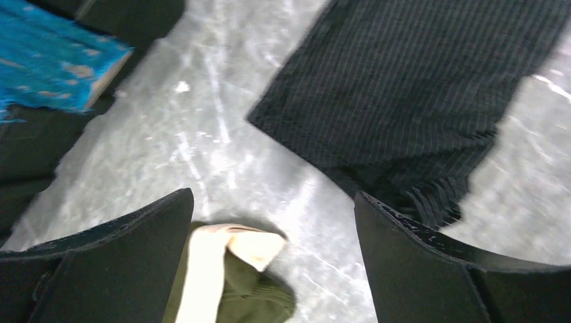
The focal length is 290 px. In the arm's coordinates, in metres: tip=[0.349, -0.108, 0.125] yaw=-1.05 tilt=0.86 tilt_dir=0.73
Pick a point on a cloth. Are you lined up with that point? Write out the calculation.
Cloth: at (383, 103)
Where the gripper would land if it went straight down: (308, 176)
Gap right in the image ≈ 0.062 m
Gap up in the image ≈ 0.061 m
Image right, in the arm's axes = (cos(yaw), sin(yaw)) = (cos(-1.05), sin(-1.05)) = (0.498, -0.867)
Image up, in the arm's axes = (-sin(yaw), cos(yaw)) = (0.867, 0.498)
Move = gap right · image right + gap up · image up = 0.062 · (0.498, -0.867) + 0.061 · (0.867, 0.498) = (0.084, -0.023) m
Target = tip + move = (0.349, -0.108) + (0.084, -0.023) = (0.433, -0.131) m
Length of the move = √(0.084² + (-0.023)²) = 0.087 m
Lined up (within 0.02 m)? 0.087 ≥ 0.02, so no
